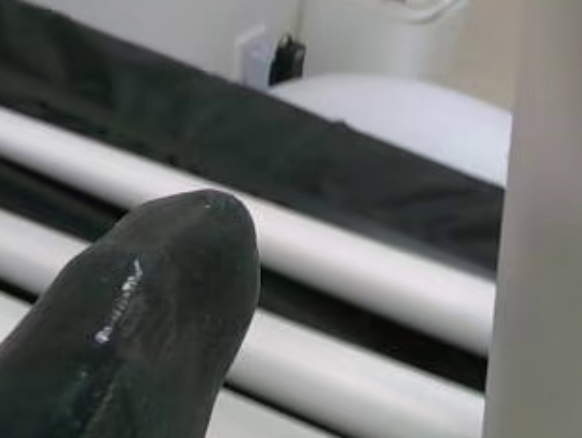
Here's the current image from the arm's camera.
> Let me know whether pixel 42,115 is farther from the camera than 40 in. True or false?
false
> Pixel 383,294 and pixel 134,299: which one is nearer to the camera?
pixel 134,299
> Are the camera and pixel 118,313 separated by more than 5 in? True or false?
false
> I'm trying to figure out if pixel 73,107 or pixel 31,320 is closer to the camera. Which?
pixel 31,320
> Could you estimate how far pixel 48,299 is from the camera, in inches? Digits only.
3.0
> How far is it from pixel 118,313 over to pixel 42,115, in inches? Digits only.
19.3
